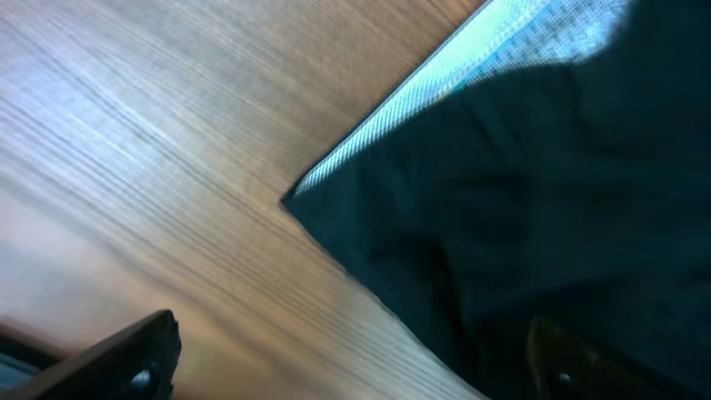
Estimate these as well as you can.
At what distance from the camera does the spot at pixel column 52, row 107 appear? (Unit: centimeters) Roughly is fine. ~20 centimeters
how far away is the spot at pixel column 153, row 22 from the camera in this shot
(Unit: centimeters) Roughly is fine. ~18 centimeters
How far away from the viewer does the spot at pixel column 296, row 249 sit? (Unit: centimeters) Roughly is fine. ~24 centimeters
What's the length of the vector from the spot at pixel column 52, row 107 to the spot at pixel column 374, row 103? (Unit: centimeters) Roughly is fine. ~18 centimeters
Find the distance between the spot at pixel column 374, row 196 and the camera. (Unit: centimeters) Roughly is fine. ~21 centimeters
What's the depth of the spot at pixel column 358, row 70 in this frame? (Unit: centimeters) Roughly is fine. ~19 centimeters
